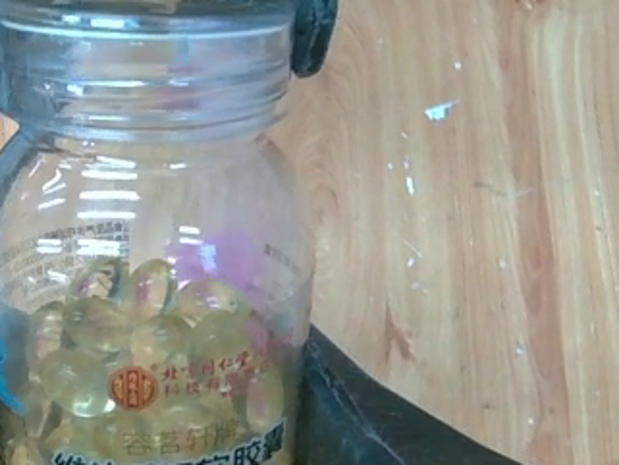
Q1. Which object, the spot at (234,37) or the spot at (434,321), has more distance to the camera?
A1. spot at (434,321)

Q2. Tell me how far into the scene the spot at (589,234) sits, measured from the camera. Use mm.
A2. 361

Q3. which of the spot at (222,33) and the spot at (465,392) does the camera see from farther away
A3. spot at (465,392)

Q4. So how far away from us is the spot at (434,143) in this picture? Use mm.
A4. 375

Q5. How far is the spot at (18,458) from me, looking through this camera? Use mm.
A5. 100

